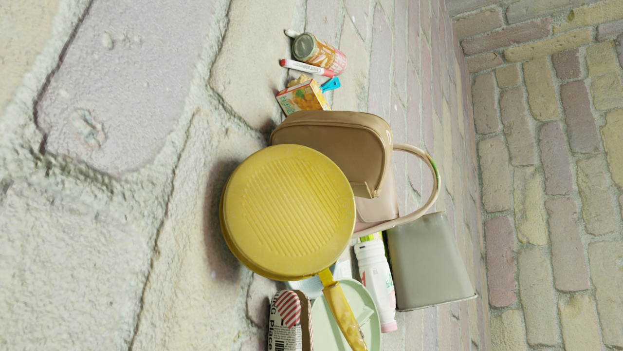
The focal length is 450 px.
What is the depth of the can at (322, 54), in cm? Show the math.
Endpoints: (293, 42), (346, 63)
Real size ≈ 12.2 cm
Size in pixels = √((346 − 293)² + (63 − 42)²) = 57 px
Depth = focal length × real size / size in pixels = 450 × 12.2 / 57 = 96.3 cm
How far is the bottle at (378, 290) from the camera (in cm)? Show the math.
Endpoints: (368, 240), (388, 332)
Real size ≈ 20.8 cm
Size in pixels = √((388 − 368)² + (332 − 240)²) = 94 px
Depth = focal length × real size / size in pixels = 450 × 20.8 / 94 = 99.6 cm
